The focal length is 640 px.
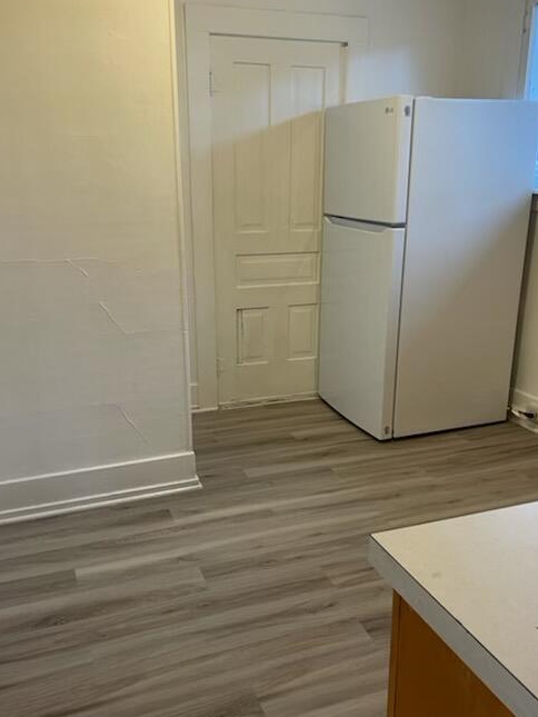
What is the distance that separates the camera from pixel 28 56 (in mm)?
2219

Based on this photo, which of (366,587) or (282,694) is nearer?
(282,694)

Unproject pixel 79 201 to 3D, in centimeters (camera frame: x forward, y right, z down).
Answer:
(239, -70, -58)

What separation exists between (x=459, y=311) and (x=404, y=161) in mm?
812

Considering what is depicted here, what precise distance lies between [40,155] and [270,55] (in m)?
1.62

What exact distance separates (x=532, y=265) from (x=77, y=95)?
2367 mm

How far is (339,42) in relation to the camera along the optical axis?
3.51 metres

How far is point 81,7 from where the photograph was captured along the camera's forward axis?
88.3 inches

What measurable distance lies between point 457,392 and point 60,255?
6.83 feet

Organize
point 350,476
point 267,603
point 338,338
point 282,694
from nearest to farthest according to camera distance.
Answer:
point 282,694, point 267,603, point 350,476, point 338,338

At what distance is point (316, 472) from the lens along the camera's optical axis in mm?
2960

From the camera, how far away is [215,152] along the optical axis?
3.42 meters

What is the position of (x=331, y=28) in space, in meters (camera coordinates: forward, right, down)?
(3.47, 0.33, -1.75)

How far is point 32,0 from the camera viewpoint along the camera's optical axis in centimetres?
218

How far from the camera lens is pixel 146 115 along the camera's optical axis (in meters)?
2.41

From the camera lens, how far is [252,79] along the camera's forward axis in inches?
134

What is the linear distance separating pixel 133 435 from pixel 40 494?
0.43 m

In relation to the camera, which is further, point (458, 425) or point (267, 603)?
point (458, 425)

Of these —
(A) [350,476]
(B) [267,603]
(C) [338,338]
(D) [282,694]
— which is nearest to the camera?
(D) [282,694]

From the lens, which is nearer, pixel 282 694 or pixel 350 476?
pixel 282 694

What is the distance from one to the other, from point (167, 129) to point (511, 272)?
1895mm

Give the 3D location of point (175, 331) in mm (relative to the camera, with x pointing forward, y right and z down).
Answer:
(2647, -385, -108)

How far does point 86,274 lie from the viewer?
8.06ft
